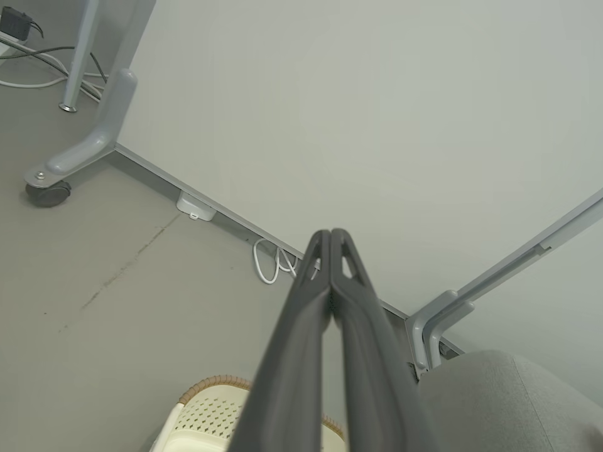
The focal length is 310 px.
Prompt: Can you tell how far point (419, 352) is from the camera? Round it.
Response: It's roughly 85 cm from the lens.

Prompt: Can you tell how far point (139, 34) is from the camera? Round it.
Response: It's roughly 59 cm from the lens.

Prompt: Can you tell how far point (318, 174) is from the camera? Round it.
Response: It's roughly 70 cm from the lens.

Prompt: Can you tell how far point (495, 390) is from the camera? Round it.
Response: It's roughly 52 cm from the lens.

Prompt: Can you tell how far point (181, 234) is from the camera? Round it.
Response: It's roughly 76 cm from the lens.

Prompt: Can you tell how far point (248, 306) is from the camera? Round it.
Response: It's roughly 73 cm from the lens.

